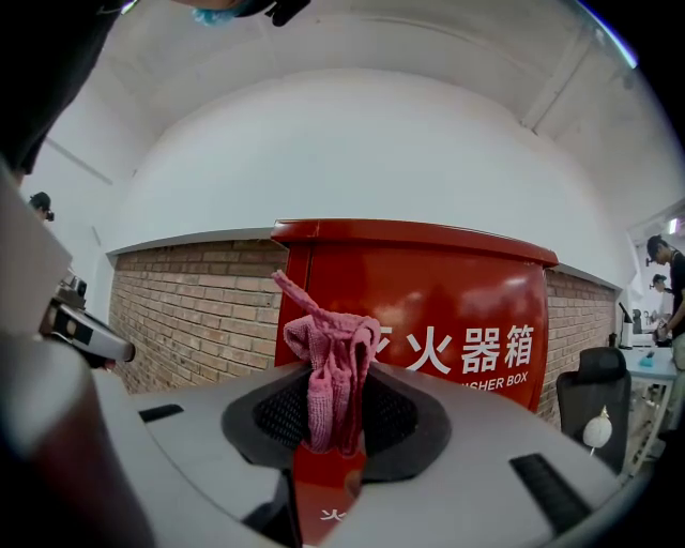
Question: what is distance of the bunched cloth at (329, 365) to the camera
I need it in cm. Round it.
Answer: 8 centimeters from the camera.

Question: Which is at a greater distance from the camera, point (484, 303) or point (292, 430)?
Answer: Point (484, 303).

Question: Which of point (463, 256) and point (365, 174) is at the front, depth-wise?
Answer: Point (463, 256) is nearer.

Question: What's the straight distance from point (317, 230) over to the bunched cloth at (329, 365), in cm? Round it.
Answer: Estimated: 12 centimeters.

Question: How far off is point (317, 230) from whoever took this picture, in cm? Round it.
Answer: I'd estimate 15 centimeters.

